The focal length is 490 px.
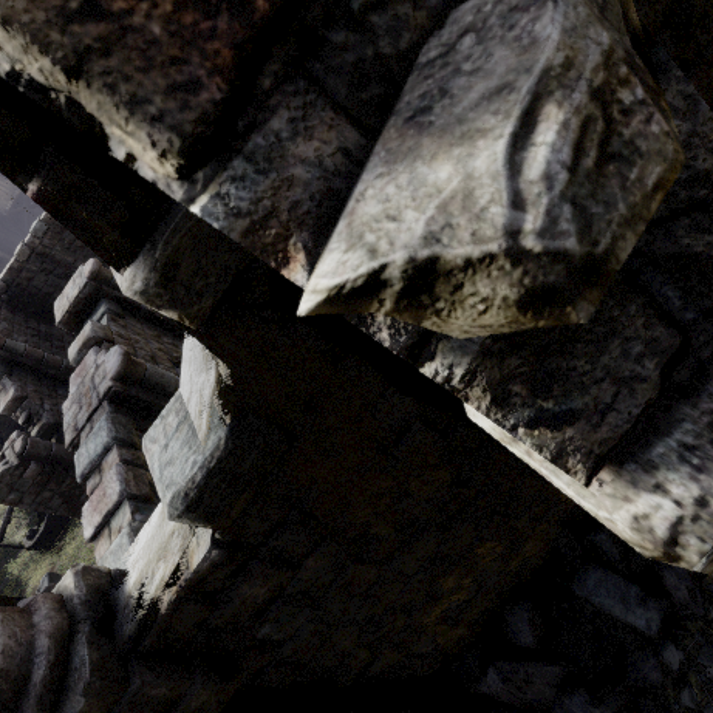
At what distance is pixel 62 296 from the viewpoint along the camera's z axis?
11.9m

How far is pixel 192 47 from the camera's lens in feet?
2.23

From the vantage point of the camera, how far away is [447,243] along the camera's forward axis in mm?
659

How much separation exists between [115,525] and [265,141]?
6.36 meters

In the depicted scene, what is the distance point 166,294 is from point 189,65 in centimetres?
170

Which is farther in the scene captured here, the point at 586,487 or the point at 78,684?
the point at 78,684

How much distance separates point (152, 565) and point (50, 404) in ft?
48.6

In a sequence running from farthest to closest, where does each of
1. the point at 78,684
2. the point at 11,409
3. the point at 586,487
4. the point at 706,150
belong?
the point at 11,409 > the point at 78,684 > the point at 586,487 > the point at 706,150

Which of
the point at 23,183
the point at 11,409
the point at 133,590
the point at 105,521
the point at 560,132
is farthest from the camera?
the point at 11,409

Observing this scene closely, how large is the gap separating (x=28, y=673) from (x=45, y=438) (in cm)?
1414

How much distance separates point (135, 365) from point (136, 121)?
827 centimetres

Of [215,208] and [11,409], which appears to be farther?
[11,409]

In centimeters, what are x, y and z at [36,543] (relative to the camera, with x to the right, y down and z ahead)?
(-1252, 724, 1950)

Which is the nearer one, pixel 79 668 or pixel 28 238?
pixel 79 668

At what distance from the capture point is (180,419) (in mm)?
3212

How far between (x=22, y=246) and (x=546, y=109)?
75.1 feet

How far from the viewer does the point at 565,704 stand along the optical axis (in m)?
5.68

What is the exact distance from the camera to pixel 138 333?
11078mm

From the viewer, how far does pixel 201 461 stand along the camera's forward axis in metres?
2.90

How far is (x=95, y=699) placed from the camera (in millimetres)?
3143

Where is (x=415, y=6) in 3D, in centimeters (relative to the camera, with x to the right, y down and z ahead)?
(9, -55, 74)

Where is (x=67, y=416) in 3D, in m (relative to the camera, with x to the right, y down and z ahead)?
(-4.89, 0.99, 8.33)

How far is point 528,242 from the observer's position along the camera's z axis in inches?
24.4
